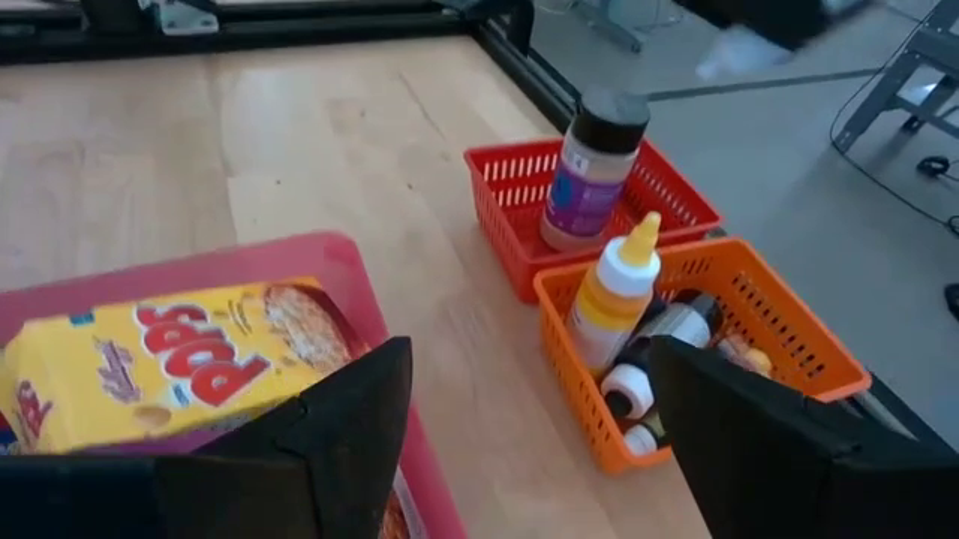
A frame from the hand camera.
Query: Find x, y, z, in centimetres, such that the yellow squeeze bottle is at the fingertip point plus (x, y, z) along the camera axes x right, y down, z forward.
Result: 5.3, -0.9, 12.1
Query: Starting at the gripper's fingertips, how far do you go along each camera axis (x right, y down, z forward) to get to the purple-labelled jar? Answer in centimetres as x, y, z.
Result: 5.8, -8.4, 19.1
